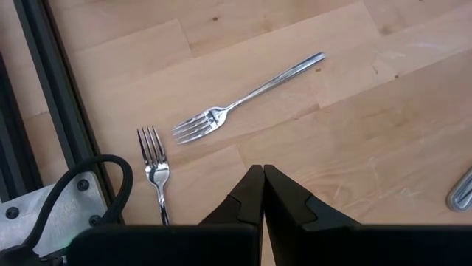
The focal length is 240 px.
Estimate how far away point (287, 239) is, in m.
0.07
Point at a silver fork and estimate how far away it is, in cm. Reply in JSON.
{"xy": [195, 128], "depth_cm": 22.6}
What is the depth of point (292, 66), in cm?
24.2
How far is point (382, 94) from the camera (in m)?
0.24
